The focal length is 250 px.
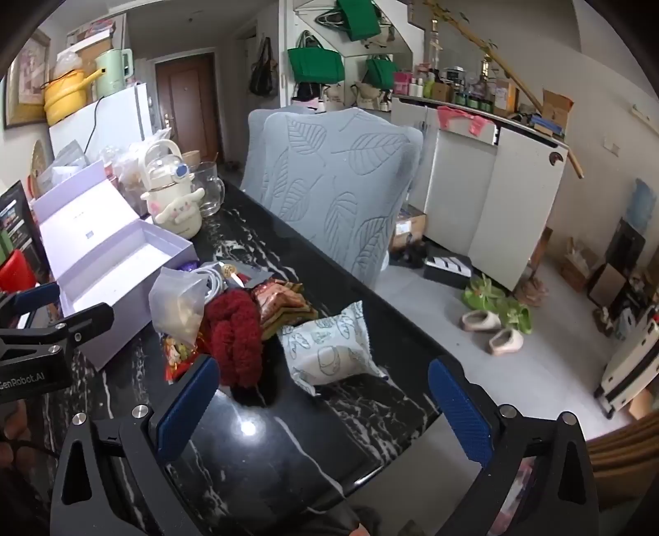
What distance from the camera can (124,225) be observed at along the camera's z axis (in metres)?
0.376

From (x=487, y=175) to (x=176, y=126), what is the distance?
390.9 cm

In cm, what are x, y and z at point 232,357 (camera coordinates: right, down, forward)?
(-7.5, 6.2, 19.2)

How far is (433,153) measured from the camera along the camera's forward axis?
1295mm

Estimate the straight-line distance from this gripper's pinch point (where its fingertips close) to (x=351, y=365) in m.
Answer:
0.094

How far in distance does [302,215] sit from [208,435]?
0.462 meters

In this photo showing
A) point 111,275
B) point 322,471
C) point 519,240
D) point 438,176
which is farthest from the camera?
point 438,176

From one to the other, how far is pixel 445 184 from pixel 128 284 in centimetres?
158.2

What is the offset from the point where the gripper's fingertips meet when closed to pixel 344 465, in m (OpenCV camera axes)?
(0.016, 0.117, 0.042)

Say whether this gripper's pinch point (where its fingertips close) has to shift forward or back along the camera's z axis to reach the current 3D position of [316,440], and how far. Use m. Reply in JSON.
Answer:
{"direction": "forward", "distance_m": 0.059}

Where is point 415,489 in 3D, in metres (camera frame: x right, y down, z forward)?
(0.321, 0.730, 0.624)

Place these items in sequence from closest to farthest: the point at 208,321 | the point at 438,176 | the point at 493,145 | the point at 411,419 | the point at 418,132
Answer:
the point at 411,419 < the point at 208,321 < the point at 418,132 < the point at 493,145 < the point at 438,176

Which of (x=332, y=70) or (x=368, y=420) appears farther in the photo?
(x=332, y=70)

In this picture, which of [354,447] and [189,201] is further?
[189,201]

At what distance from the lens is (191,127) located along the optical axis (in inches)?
114.88

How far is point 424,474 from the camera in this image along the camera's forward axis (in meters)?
0.664

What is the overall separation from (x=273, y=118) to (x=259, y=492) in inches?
27.94

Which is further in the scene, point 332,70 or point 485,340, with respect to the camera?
point 332,70

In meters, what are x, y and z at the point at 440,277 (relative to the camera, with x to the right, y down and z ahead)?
(0.686, -0.022, 1.397)

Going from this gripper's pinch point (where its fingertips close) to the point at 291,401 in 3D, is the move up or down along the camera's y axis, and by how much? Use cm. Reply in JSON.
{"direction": "down", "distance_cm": 7.6}

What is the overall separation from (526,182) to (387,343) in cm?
131.3

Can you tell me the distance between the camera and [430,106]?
1.189m

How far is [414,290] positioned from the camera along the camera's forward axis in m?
1.392

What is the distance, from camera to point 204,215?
49.7 cm

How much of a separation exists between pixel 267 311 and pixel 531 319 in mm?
1640

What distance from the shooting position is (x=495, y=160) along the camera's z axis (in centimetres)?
101.1

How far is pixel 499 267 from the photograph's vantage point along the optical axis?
1283 mm
